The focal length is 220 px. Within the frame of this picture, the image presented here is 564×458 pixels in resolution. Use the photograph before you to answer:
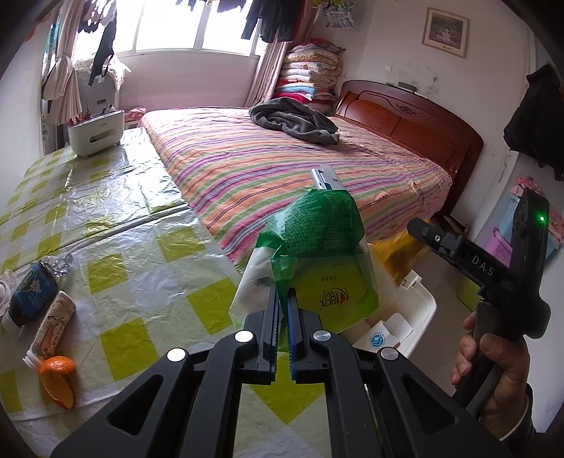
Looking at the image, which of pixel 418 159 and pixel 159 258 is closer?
pixel 159 258

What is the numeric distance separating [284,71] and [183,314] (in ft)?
9.836

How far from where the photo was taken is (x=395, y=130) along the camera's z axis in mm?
1747

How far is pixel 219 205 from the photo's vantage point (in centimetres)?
38.4

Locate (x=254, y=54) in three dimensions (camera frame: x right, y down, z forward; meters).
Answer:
(-0.358, -2.437, 2.050)

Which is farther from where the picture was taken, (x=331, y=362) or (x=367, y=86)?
(x=367, y=86)

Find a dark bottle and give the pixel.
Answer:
[31,292]

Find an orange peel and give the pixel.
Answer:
(58,380)

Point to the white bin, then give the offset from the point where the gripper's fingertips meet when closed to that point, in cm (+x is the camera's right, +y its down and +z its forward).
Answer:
(419,310), offset (22.5, 8.2, 15.7)

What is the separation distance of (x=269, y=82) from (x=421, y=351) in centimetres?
303.6

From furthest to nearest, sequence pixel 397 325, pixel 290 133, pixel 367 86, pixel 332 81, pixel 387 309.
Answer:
pixel 332 81 → pixel 367 86 → pixel 290 133 → pixel 387 309 → pixel 397 325

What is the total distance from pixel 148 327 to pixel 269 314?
0.530 feet

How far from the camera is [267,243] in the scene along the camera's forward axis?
0.135 metres

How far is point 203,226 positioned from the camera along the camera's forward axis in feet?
1.023

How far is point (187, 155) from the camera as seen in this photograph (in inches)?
20.69

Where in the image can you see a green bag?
[317, 246]

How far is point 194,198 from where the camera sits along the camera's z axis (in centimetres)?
41.9

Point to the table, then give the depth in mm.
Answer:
(140, 246), 252 mm

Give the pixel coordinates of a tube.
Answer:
[50,331]

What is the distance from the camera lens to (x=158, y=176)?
1.327ft

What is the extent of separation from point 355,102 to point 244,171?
2.274 metres

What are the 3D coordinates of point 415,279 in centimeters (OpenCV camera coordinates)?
(22.1, 6.6, 30.4)

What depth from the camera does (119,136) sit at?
0.512 meters
